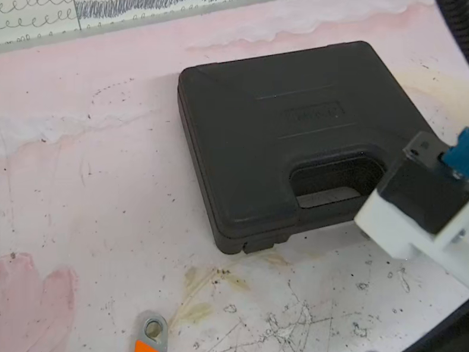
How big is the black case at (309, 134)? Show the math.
Real size ≈ 23.3 cm
Edge pixels: (195, 167), (414, 105)
Size in pixels = √((414 − 195)² + (167 − 105)²) = 228 px
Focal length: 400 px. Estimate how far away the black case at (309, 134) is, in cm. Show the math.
Depth = focal length × real size ÷ size in pixels = 400 × 23.3 ÷ 228 = 40.9 cm
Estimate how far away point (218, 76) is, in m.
0.424
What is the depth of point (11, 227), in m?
0.389
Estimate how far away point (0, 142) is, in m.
0.447
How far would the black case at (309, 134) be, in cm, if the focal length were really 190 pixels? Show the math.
Depth = focal length × real size ÷ size in pixels = 190 × 23.3 ÷ 228 = 19.4 cm
